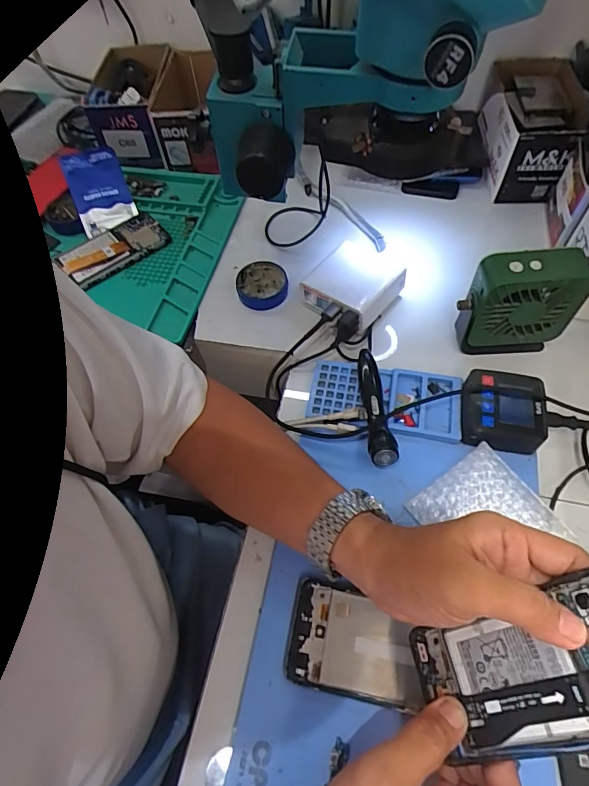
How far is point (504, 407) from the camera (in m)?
0.40
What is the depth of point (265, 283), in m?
0.53
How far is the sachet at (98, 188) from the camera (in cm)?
62.7
